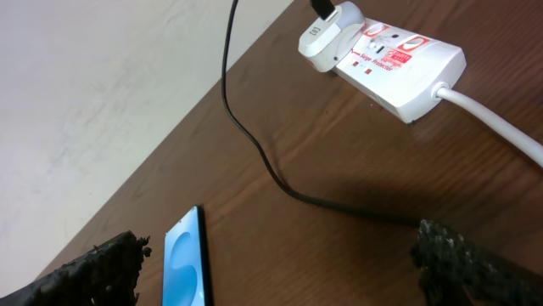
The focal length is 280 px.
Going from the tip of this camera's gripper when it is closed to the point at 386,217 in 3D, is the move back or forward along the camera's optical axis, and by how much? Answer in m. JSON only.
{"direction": "forward", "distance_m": 0.100}

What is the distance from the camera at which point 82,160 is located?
60.7 centimetres

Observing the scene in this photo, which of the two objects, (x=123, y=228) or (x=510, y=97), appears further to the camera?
(x=123, y=228)

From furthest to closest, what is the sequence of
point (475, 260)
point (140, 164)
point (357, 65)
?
point (140, 164), point (357, 65), point (475, 260)

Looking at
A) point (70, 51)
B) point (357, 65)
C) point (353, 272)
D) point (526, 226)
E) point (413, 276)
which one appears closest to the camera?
point (526, 226)

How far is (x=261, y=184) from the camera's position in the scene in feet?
1.013

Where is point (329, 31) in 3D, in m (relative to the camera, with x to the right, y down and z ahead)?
(0.060, -0.120, 0.272)

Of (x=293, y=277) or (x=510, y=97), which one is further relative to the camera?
(x=293, y=277)

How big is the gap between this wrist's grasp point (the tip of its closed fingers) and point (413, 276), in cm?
12.1

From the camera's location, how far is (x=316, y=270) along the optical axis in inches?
8.37

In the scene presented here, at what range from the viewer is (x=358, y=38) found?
0.282 metres

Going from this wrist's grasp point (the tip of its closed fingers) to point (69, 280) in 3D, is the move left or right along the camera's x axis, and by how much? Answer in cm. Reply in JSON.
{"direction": "left", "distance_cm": 4.8}

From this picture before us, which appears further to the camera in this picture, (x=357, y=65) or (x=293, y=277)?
(x=357, y=65)

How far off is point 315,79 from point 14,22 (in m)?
0.494

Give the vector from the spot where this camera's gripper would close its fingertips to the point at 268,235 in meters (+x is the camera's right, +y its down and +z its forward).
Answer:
(0.000, 0.045, 0.170)

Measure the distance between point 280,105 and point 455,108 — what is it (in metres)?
0.206

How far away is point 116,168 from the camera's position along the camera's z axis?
64.1cm

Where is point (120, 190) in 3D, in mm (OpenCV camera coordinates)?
(-350, 91, 643)

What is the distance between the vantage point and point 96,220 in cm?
64.6

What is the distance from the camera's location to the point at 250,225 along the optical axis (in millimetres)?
288

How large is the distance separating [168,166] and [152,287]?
224mm

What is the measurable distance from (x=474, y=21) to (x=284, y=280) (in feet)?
0.887

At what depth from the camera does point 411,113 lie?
0.695 feet

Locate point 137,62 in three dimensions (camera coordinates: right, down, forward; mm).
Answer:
(-251, -171, 524)

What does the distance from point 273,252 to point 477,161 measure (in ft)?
0.563

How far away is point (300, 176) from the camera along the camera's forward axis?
0.903 feet

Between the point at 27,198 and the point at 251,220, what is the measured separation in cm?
63.1
